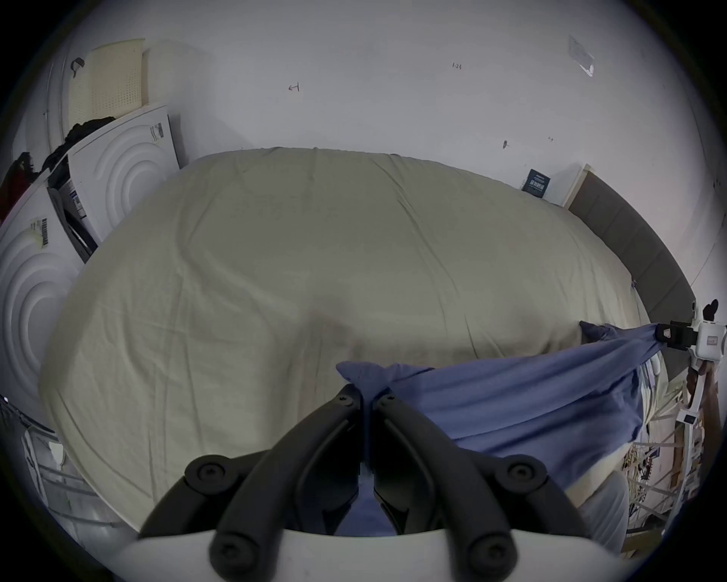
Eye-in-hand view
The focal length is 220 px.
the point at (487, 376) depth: 13.6 cm.
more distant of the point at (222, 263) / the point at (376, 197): The point at (376, 197).
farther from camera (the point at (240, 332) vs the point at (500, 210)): The point at (500, 210).
